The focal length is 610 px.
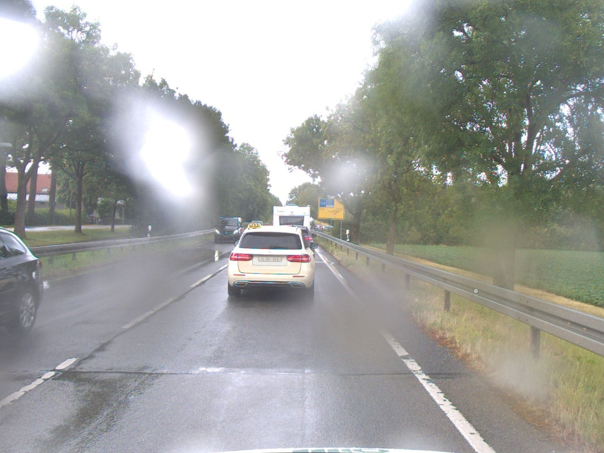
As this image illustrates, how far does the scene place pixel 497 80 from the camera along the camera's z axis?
13656 millimetres

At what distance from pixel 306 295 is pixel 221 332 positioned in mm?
3459

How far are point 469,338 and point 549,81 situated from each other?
6184 mm

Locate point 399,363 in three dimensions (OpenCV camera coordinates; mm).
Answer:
(1087, 1459, 6798)

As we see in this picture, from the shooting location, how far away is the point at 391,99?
14292mm

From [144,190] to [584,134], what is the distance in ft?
118

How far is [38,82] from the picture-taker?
3035 centimetres

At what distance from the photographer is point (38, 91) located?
30.7 metres

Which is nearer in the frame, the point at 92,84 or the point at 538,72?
the point at 538,72

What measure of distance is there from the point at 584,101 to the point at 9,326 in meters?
12.9

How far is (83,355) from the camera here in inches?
280

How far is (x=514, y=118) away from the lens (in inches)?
612

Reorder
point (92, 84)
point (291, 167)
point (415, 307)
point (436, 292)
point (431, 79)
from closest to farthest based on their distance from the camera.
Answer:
point (415, 307) → point (431, 79) → point (436, 292) → point (92, 84) → point (291, 167)

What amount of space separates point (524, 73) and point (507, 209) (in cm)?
275

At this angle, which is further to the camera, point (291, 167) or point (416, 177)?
point (291, 167)

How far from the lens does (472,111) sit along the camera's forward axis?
49.5 ft

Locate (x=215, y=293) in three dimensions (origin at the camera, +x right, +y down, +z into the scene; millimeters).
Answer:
(-1929, 1421, 13648)

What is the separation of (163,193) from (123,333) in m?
36.7

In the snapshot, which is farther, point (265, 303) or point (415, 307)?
point (265, 303)

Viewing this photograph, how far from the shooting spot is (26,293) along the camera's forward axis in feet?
26.6

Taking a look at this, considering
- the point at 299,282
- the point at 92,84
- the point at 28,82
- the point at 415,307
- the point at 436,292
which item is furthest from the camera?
the point at 92,84

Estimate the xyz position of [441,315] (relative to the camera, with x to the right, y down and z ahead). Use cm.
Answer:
(229, 138, 996)

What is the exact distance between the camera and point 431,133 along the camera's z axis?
14757 mm
